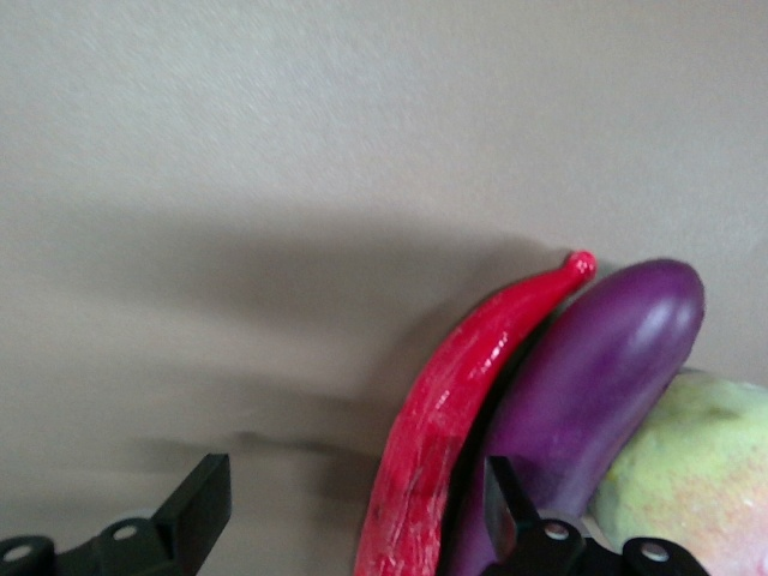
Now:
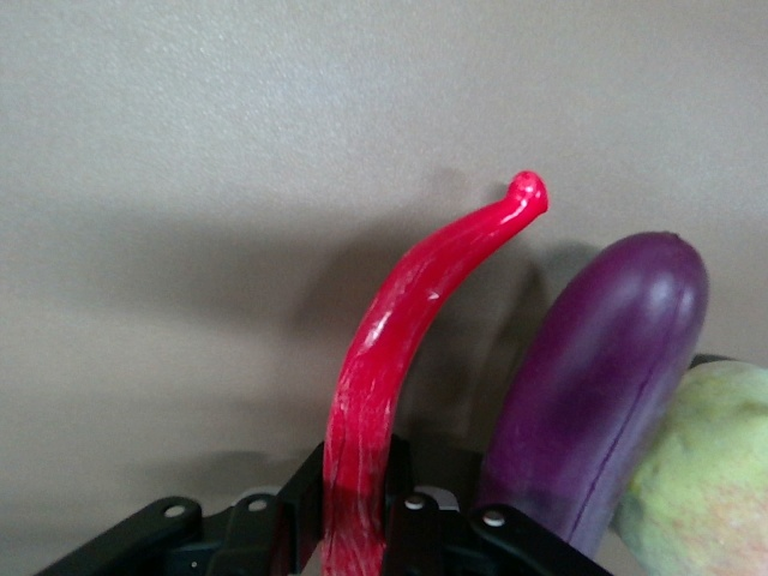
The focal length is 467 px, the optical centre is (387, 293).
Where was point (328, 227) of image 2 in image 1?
[356, 255]
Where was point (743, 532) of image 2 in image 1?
[702, 515]
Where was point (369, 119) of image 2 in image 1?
[392, 166]
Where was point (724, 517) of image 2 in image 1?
[687, 503]
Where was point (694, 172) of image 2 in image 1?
[672, 207]
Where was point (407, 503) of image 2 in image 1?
on the gripper
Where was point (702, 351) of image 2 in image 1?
[680, 361]
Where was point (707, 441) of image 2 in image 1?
[676, 439]
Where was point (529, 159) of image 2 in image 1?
[528, 197]
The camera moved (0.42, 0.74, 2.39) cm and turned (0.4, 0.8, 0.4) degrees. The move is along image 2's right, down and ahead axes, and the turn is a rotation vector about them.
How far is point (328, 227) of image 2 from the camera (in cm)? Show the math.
Match in image 1: (356, 255)
Lens distortion: small
Corrected for the turn = (356, 255) rotated by (-0.4, -0.8, -0.4) degrees = (349, 258)
Parallax in y = 258 − 227 = 31 px
Pixels from centre = 258 − 293 = -35 px
Depth = (focal length × move down − pixels from centre × move ahead) / parallax = (467 × 0.74 − (-35) × 2.39) / 31 = (345.58 − (-83.65)) / 31 = 429.23 / 31 = 13.8 cm
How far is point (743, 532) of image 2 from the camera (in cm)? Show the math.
Match in image 1: (702, 515)
Lens distortion: small
Corrected for the turn = (702, 515) rotated by (-0.4, -0.8, -0.4) degrees = (695, 515)
Parallax in x = 695 − 743 = -48 px
Pixels from centre = 695 − 387 = 308 px
Depth = (focal length × move right − pixels from centre × move ahead) / parallax = (467 × 0.42 − 308 × 2.39) / (-48) = (196.14 − 736.12) / (-48) = -539.98 / (-48) = 11.2 cm
